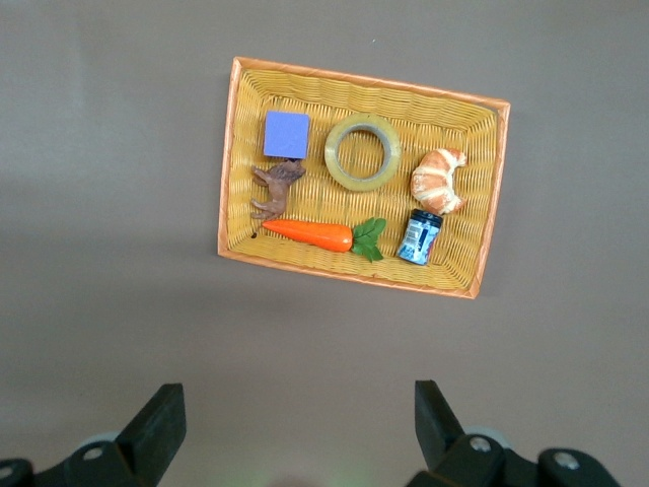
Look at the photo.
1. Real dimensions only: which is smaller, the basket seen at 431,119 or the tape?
the tape
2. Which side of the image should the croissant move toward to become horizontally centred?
left
